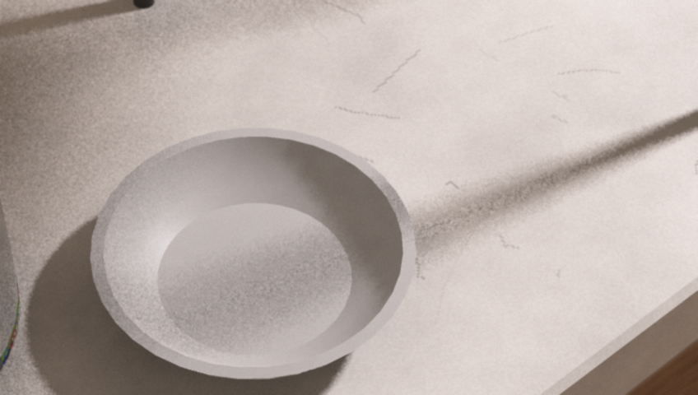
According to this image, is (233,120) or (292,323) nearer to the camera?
(292,323)

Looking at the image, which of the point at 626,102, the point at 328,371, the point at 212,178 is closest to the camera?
the point at 328,371

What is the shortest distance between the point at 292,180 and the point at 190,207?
2.6cm

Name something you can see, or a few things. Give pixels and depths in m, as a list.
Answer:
- bowl (253, 253): 0.397 m

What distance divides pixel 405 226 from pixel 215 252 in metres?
0.047

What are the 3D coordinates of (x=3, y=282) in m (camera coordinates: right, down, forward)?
(-0.075, 0.019, 0.360)

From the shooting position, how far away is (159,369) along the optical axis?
0.379 meters

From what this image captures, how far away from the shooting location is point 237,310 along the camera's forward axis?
0.386m

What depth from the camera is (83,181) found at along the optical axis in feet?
1.367

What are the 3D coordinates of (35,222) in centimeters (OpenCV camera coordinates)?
(-7.7, 0.6, 40.7)

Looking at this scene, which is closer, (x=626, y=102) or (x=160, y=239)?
(x=160, y=239)

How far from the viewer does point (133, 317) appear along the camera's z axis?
0.373 meters

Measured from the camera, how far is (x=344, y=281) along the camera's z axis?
0.392m

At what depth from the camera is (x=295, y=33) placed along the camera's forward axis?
454mm

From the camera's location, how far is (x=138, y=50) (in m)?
0.448

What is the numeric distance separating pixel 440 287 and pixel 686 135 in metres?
0.084

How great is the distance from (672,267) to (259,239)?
10.1 cm

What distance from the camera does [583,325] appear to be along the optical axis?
39.1 centimetres
